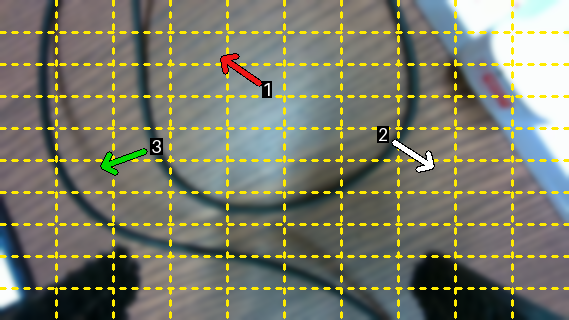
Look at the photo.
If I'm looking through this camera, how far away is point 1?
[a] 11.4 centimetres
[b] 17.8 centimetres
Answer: b
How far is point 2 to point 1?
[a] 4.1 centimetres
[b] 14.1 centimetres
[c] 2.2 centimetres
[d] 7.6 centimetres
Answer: b
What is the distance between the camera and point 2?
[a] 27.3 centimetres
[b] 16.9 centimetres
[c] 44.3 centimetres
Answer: b
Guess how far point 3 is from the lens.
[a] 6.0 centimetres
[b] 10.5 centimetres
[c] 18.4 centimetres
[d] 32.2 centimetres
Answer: c
